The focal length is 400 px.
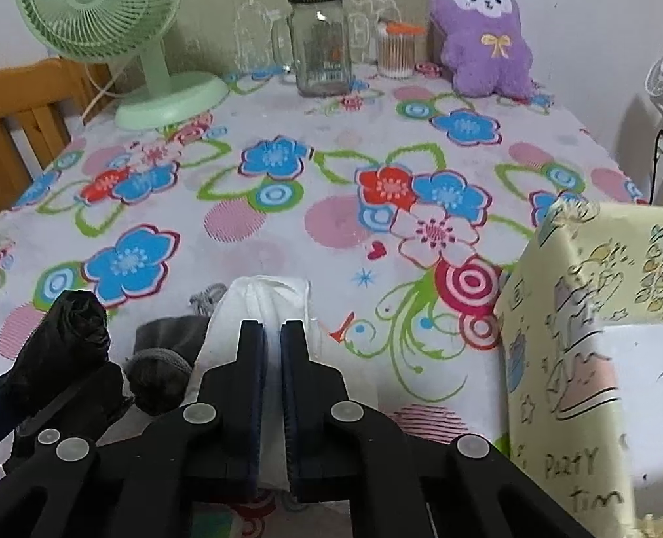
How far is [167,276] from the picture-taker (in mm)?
287

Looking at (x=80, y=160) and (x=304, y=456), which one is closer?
(x=304, y=456)

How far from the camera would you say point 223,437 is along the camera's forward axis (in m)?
0.076

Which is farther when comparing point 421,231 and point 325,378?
point 421,231

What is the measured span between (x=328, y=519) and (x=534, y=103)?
540 millimetres

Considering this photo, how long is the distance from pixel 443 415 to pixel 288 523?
0.099 meters

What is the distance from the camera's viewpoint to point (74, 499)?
5.0cm

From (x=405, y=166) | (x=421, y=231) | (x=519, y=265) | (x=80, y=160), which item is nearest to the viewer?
(x=519, y=265)

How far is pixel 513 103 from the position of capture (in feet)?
1.556

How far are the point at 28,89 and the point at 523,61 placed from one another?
844 mm

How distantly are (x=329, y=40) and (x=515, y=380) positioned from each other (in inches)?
17.07

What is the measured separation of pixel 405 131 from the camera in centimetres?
42.3

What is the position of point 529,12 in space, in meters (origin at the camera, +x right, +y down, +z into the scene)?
(0.355, -0.411, 0.519)

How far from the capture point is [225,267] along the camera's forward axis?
0.958ft

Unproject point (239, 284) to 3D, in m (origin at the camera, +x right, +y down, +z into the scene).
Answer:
(-0.032, 0.006, 0.140)

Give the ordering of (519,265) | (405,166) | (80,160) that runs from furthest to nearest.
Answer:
(80,160) → (405,166) → (519,265)

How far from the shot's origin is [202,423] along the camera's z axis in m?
0.076

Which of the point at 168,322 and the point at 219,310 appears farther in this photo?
the point at 168,322

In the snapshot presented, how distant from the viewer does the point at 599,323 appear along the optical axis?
12.2cm

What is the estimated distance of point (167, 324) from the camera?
0.211m

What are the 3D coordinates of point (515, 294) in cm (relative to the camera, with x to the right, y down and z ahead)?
(10.2, 1.6, 20.5)

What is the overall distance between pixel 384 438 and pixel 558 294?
114mm

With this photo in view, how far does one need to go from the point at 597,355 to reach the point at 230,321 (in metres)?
0.128
